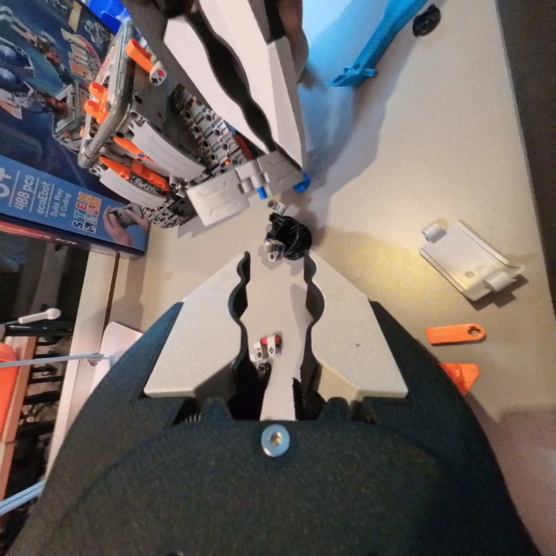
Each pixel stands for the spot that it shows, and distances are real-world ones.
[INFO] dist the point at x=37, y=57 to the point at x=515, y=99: 45.5 centimeters
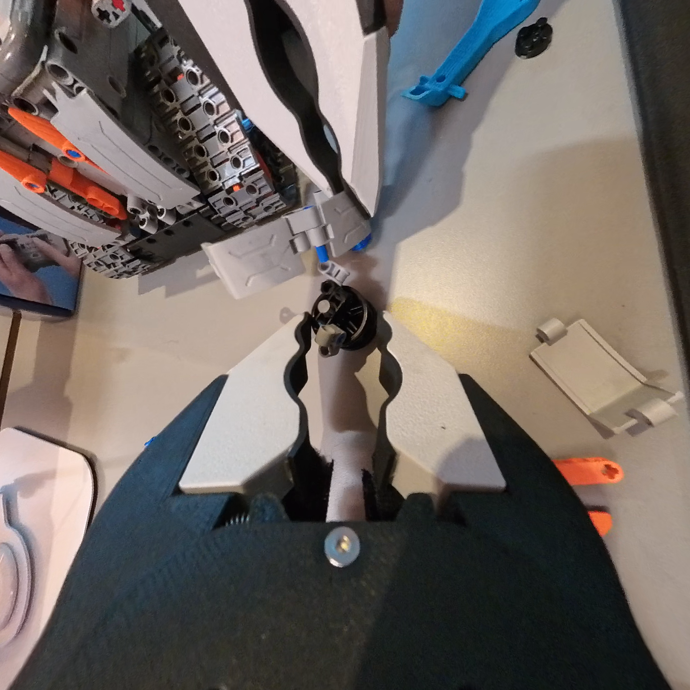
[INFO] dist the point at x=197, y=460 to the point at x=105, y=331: 24.7 centimeters
